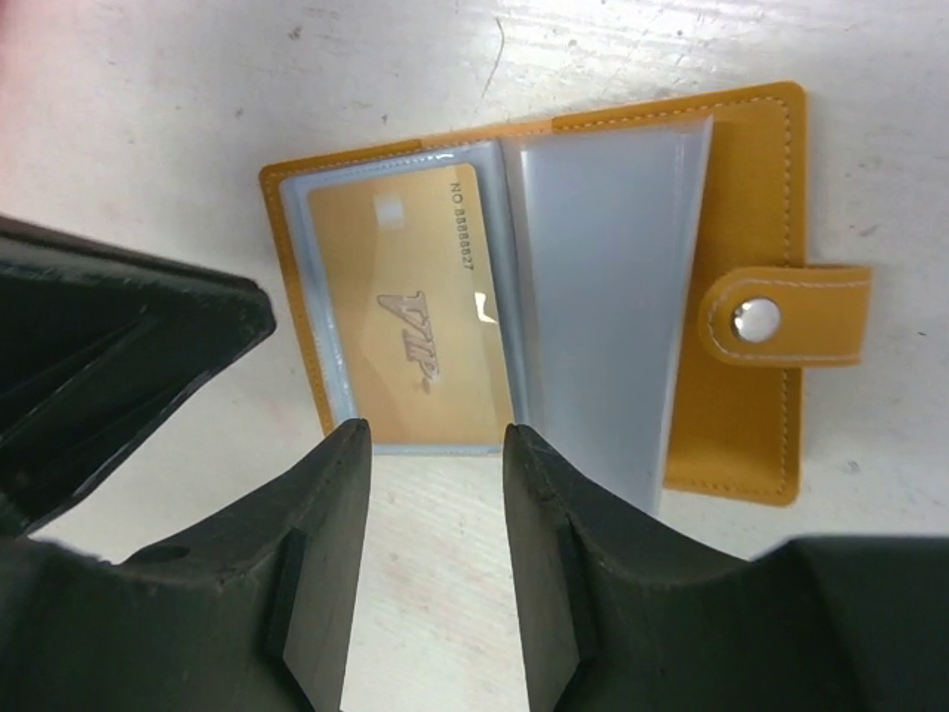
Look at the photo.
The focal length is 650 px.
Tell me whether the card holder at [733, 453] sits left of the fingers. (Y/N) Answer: N
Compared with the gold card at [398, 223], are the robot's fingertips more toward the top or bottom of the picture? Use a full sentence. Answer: The robot's fingertips are nearer the bottom of the picture than the gold card at [398, 223].
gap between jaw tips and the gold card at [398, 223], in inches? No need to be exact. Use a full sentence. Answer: The separation between the fingertips and the gold card at [398, 223] measures 3in.
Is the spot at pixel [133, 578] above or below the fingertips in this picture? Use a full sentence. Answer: In the picture, the spot at pixel [133, 578] is below the fingertips.
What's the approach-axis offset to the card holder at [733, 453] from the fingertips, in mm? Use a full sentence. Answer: Ignoring sideways offset, the card holder at [733, 453] is ahead of the fingertips along the gripper's axis by 15mm.
